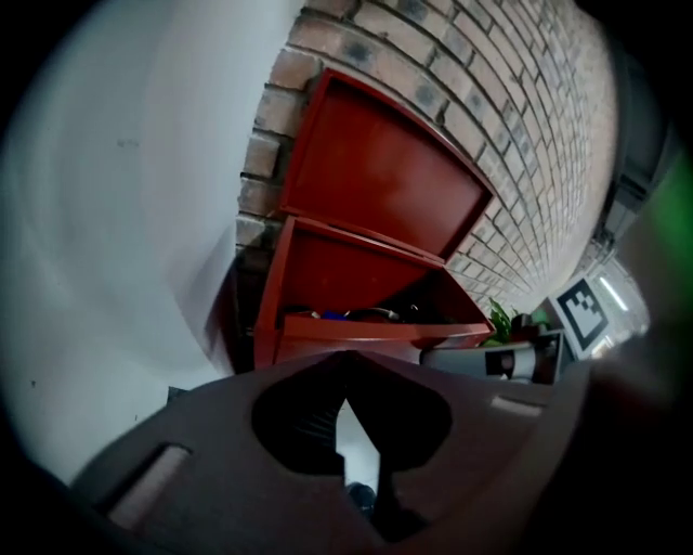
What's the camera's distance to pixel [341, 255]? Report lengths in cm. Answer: That's 28.4 centimeters.
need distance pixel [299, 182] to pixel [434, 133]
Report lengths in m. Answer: roughly 0.207 meters
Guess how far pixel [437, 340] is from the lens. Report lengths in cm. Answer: Roughly 15.7 centimeters.
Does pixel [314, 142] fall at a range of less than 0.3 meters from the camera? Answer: yes
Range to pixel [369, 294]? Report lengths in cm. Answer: 36.5 centimeters, roughly.
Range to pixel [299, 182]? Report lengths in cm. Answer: It's about 20.7 centimeters away.
